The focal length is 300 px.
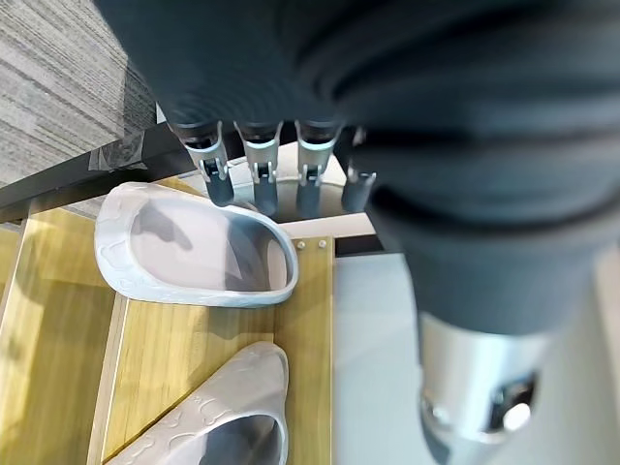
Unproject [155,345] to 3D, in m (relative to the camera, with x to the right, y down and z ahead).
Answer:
(-0.124, 0.074, 0.236)

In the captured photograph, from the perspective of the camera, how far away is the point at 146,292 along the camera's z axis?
200mm

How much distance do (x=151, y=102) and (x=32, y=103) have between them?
0.252m

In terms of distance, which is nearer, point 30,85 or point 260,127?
point 260,127

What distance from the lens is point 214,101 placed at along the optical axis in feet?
0.247

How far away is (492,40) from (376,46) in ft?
0.053

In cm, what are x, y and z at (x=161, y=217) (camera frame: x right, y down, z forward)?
(-10.5, -2.4, 20.6)

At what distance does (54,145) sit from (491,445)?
720 mm

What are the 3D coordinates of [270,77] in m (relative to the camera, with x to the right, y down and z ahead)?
(-0.009, -0.038, 0.064)

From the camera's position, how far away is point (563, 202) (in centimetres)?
4.9

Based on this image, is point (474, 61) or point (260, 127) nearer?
point (474, 61)

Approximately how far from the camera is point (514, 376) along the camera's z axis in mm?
65

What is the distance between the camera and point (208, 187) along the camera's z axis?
0.515 feet

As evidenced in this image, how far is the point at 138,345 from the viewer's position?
8.79 inches

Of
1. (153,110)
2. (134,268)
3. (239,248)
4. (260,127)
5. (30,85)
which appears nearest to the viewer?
(260,127)

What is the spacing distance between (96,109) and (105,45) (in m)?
0.146

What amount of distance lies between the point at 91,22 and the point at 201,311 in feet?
2.258

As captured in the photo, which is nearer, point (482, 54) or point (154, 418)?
point (482, 54)

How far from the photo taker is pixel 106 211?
185 millimetres

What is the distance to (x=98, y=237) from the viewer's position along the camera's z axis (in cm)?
17.9

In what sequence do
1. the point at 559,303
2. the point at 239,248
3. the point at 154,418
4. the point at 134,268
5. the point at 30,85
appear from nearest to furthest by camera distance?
the point at 559,303
the point at 134,268
the point at 154,418
the point at 239,248
the point at 30,85

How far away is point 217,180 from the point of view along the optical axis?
6.05 inches

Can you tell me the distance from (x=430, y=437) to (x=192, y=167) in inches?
7.39
